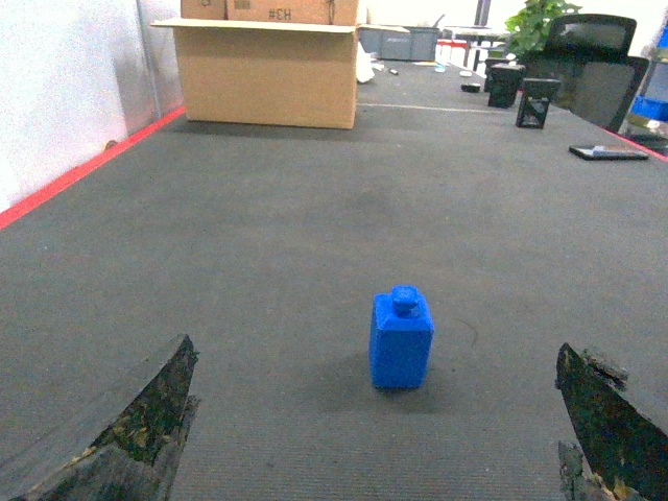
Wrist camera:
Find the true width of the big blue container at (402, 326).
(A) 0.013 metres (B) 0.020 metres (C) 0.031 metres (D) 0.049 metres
(D)
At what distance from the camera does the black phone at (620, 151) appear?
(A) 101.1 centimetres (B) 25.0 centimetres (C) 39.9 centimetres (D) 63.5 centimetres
(A)
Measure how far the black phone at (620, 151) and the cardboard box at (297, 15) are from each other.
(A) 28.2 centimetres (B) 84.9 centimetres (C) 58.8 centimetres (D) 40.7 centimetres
(B)
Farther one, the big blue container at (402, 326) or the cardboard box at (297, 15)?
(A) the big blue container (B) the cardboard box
(B)
